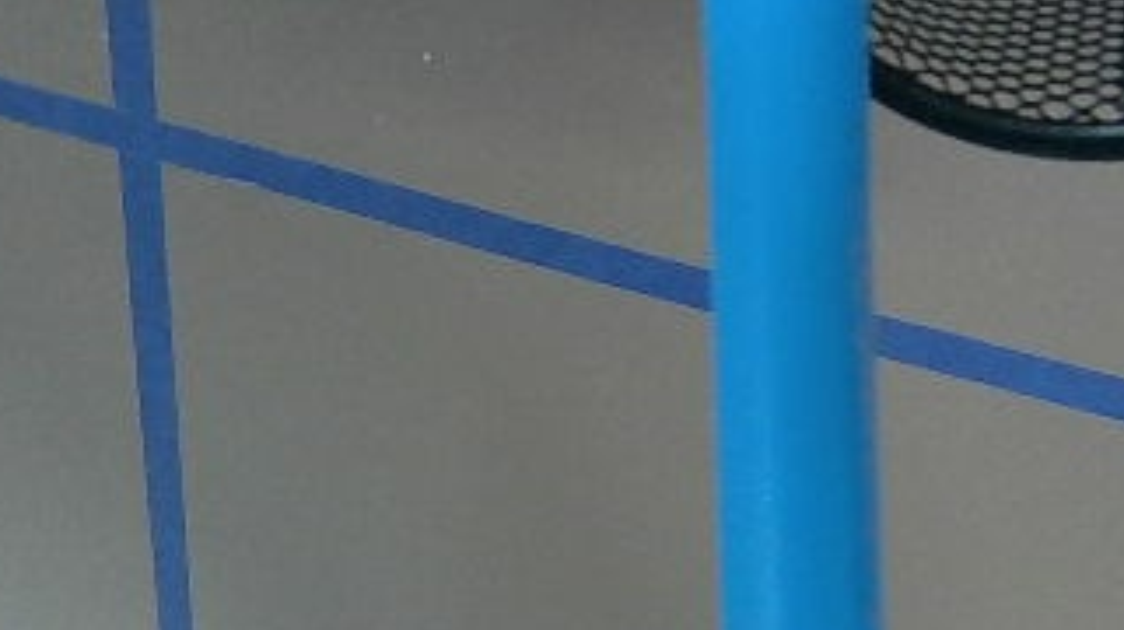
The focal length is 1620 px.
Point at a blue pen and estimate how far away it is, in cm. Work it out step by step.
Position in the image: (800, 561)
Edges: (719, 570), (880, 565)
Apparent span = sqrt((880 - 719)^2 + (570 - 565)^2) = 161 px
True span: about 1.4 cm
Distance from the camera = focal length * true span / apparent span = 1620 * 1.4 / 161 = 14.1 cm
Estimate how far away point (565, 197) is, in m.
0.332
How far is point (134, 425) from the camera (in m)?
0.405
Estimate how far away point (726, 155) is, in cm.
14.0
